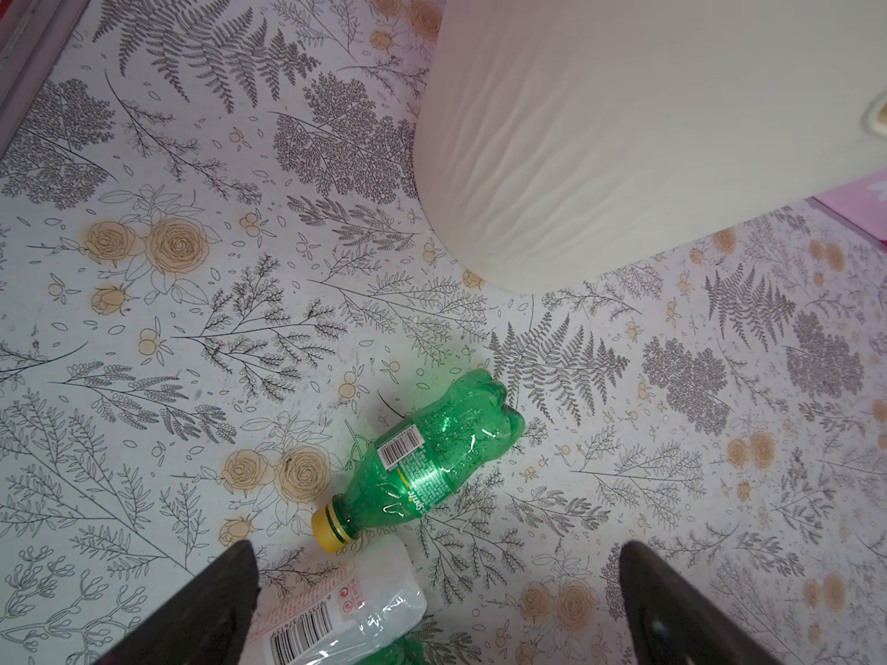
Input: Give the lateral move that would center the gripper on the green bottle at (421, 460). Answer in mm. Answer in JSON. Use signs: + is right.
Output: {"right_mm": -11}
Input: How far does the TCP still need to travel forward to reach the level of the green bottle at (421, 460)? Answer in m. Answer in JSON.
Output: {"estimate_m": 0.131}
